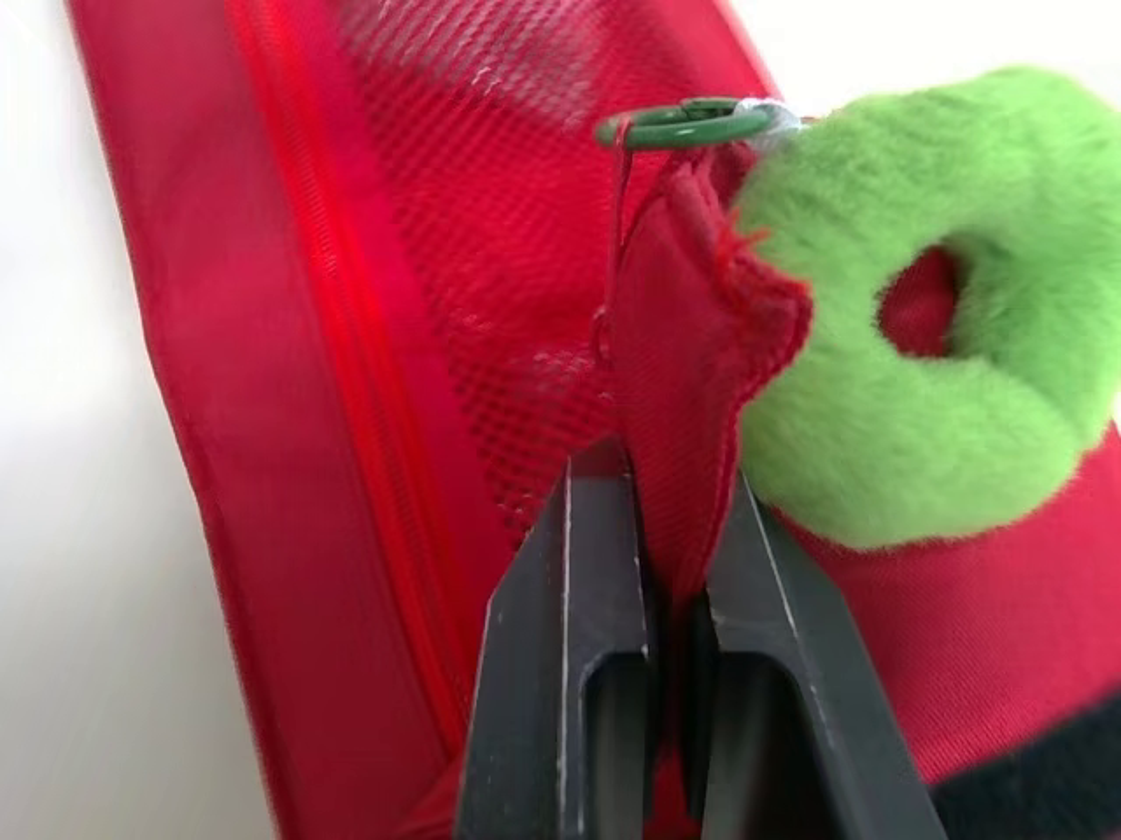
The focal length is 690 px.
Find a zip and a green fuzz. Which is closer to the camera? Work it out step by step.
Zip: at (379, 445), depth ≈ 12.6 cm
Green fuzz: at (881, 447), depth ≈ 8.0 cm
Comparison: 8.0 < 12.6
Closer to the camera: green fuzz
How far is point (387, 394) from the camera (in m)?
0.129
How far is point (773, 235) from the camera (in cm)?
8.2
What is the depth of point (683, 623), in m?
0.064
